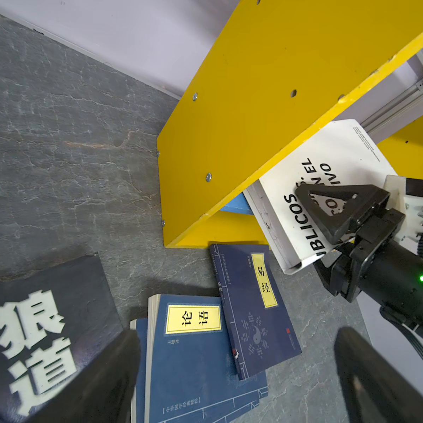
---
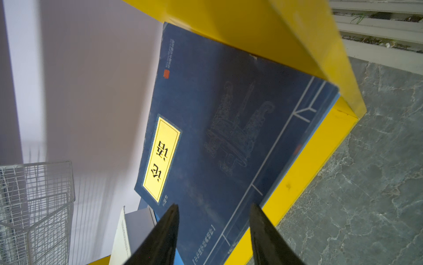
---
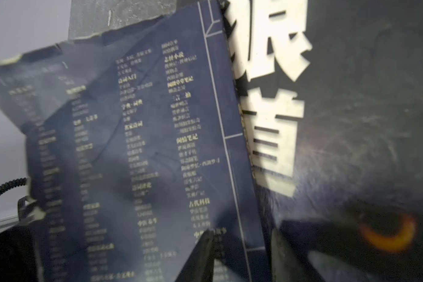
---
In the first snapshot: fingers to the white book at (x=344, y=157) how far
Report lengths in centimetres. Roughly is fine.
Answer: 31
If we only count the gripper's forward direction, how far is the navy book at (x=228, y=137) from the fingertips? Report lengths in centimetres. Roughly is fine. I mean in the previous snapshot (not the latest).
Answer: 3
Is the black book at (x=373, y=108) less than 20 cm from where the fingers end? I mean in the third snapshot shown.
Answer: Yes.
